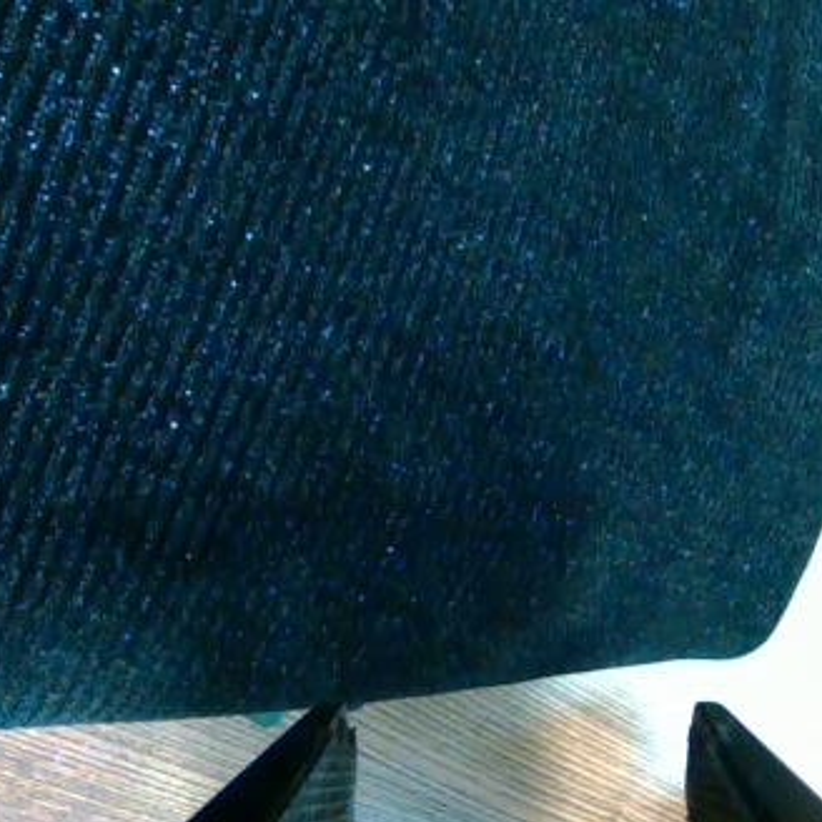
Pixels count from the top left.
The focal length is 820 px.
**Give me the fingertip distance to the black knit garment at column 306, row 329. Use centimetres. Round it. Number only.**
6

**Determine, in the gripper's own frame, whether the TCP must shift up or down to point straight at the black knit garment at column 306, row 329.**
up

